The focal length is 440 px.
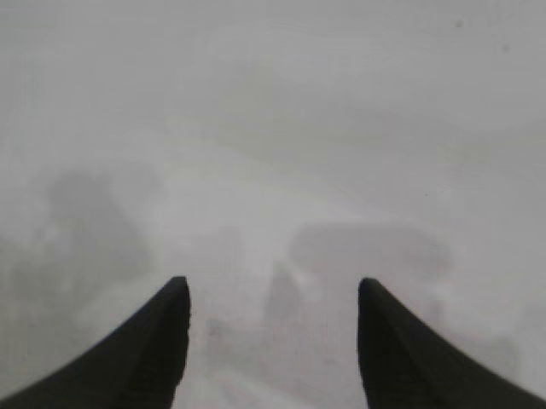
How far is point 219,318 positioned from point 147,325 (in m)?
0.17

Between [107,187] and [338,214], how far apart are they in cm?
16.3

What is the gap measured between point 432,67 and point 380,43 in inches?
1.51

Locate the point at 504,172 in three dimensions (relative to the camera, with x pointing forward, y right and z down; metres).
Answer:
(0.263, 0.137, -0.014)

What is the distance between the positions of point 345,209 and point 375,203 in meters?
0.02

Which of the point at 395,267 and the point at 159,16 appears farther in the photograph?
the point at 159,16

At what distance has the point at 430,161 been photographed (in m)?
0.27

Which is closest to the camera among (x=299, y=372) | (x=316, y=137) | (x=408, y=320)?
(x=408, y=320)

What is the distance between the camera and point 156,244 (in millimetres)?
278

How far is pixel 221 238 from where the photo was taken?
0.882ft

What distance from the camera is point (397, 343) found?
0.295ft

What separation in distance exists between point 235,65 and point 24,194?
0.18m

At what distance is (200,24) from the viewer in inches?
12.97

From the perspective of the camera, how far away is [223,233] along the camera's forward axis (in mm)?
270

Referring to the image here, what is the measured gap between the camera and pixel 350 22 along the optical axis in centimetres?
30.5

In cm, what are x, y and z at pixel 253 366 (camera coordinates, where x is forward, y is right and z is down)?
(24.0, -1.2, 9.4)

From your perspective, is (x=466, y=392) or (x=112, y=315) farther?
(x=112, y=315)

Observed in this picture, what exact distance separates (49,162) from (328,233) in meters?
0.21

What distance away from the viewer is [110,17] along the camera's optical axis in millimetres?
345

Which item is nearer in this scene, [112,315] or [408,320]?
[408,320]

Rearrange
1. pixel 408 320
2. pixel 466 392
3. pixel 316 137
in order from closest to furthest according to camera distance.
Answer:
pixel 466 392 → pixel 408 320 → pixel 316 137

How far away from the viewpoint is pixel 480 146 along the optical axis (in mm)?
270

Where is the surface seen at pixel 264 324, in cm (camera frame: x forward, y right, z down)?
(24.5, -0.6, 7.2)
